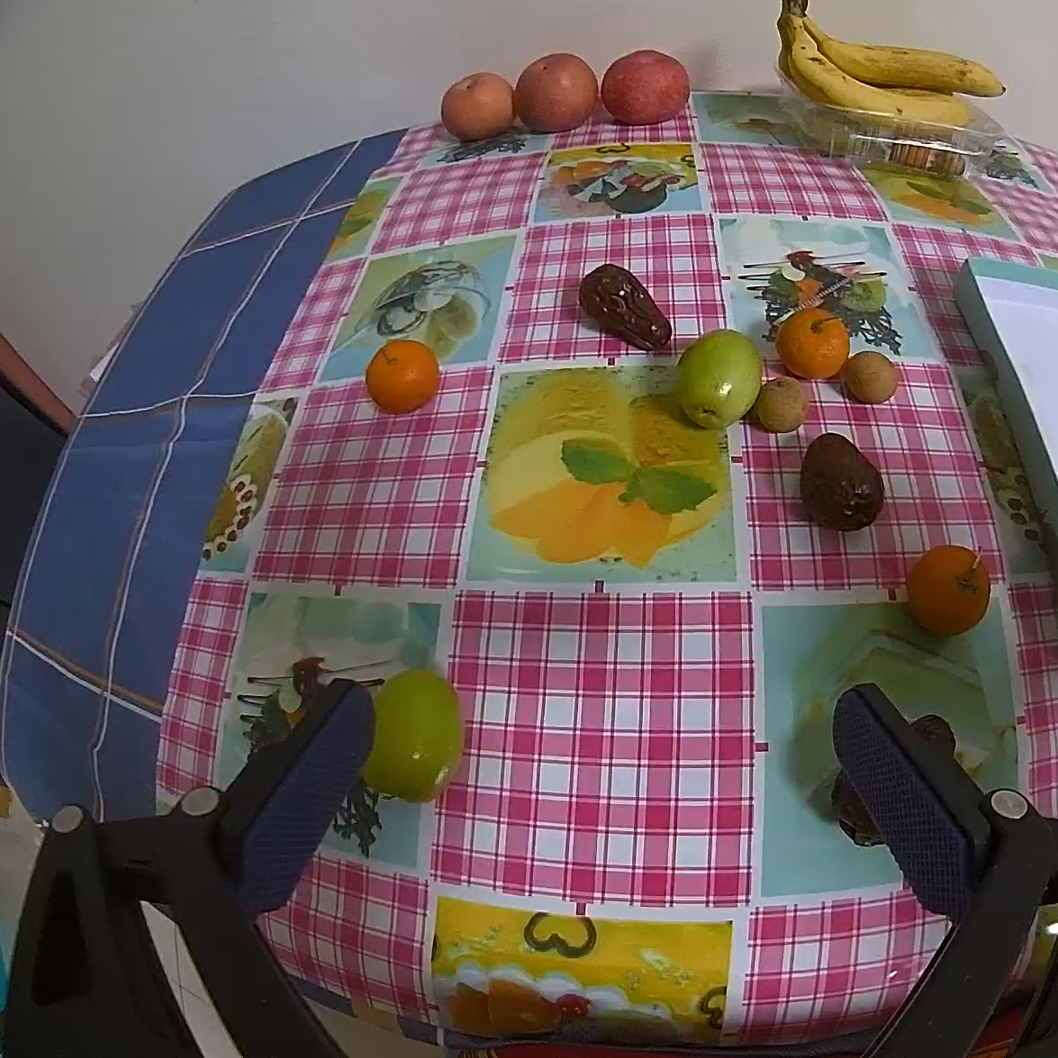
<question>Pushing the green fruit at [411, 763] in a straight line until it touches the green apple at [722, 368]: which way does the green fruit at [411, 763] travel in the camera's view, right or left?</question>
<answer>Right.</answer>
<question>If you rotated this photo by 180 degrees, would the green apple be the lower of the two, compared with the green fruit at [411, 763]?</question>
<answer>Yes.</answer>
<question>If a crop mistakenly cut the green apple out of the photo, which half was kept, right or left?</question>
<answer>Left.</answer>
